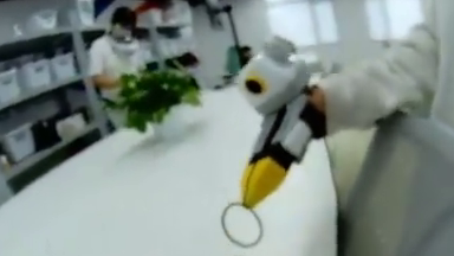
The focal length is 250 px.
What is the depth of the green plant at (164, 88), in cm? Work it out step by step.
Physical size ≈ 30.0 cm
Edges: (120, 109), (191, 76)
Size in pixels = √((191 − 120)² + (109 − 76)²) = 78 px
Depth = focal length × physical size / size in pixels = 250 × 30.0 / 78 = 96.2 cm
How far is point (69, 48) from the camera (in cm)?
239.0
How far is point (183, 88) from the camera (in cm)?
90.0
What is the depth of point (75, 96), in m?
2.735
